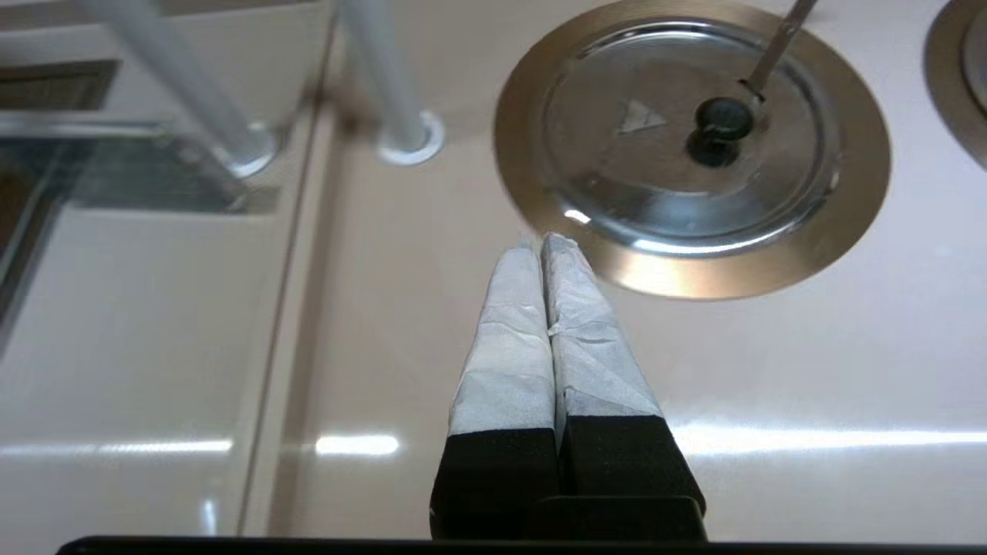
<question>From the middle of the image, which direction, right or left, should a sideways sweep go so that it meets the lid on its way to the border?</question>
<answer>Right</answer>
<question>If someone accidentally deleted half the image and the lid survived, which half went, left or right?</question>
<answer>Left</answer>
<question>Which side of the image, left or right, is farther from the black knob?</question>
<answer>Left</answer>
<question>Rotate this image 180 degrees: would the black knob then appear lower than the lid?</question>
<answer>Yes</answer>
